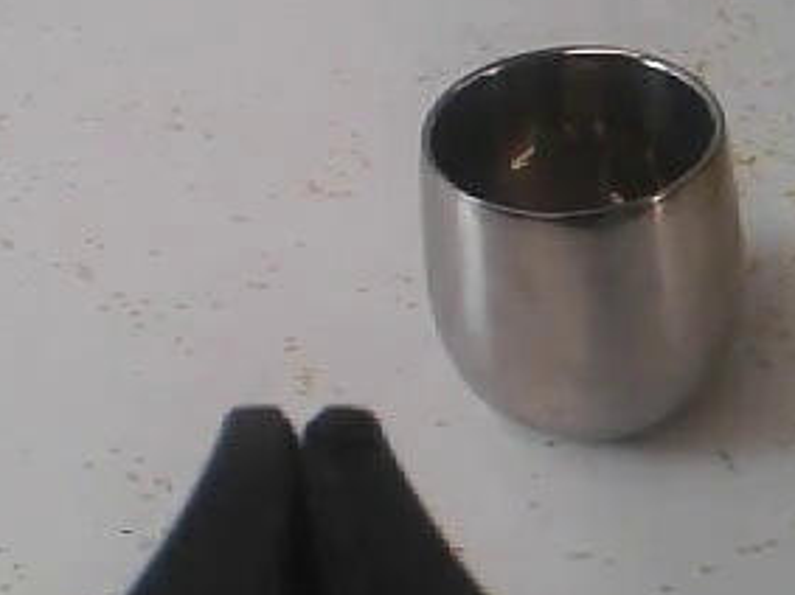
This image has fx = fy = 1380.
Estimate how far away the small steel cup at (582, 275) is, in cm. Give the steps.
Real size ≈ 9.1 cm
Endpoints: (582, 49), (582, 439)
Size in pixels = 439 - 49 = 390 px
Depth = focal length * real size / size in pixels = 1380 * 9.1 / 390 = 32.2 cm
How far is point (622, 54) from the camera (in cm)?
32.4
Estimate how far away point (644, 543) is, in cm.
29.6
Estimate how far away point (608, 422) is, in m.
0.310
